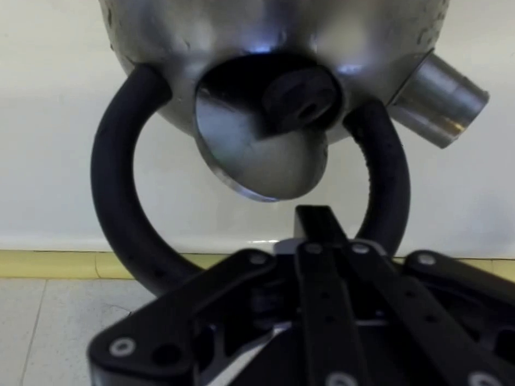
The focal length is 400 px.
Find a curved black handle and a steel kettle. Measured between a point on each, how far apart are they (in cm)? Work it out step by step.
Curved black handle: pixel (157, 265), depth ≈ 13.4 cm
Steel kettle: pixel (271, 60), depth ≈ 15.2 cm
Offset across the image ≈ 8.4 cm
Depth offset = 15.2 − 13.4 = 1.8 cm
Straight-line distance = √(offset across the image² + depth offset²) = √(8.4² + 1.8²) = 8.6 cm
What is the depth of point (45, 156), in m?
0.366
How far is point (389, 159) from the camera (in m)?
0.166
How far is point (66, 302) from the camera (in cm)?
35.9
